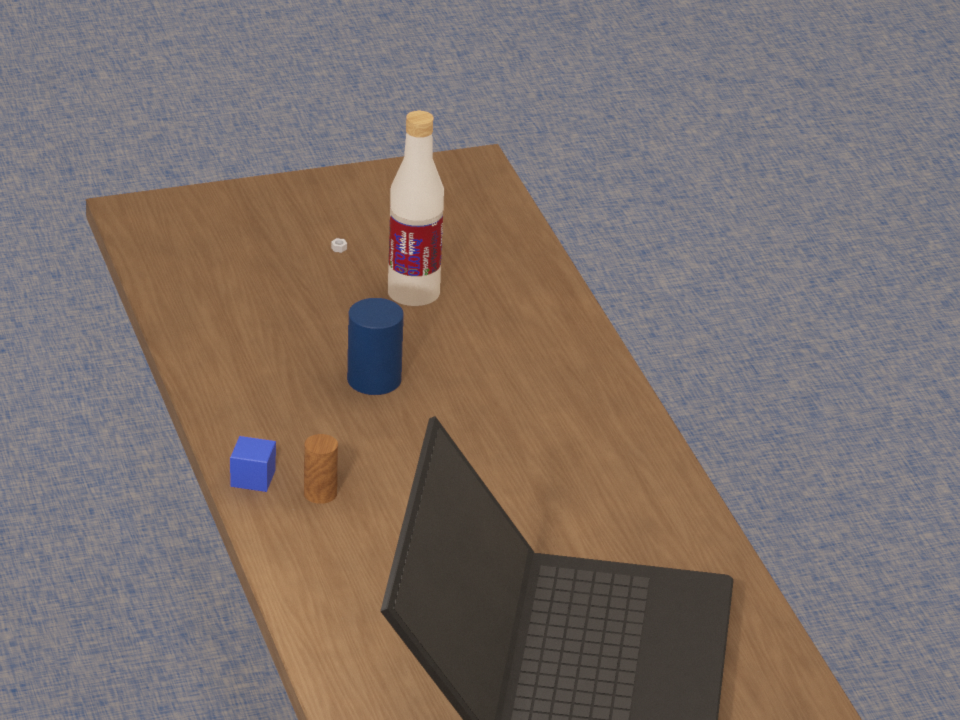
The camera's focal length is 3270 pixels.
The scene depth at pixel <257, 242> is 3.83 meters.
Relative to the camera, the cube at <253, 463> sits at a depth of 3.41 meters.
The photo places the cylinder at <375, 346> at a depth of 3.55 meters.
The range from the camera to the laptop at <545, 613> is 3.27 meters.
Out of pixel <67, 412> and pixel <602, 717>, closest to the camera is pixel <602, 717>.
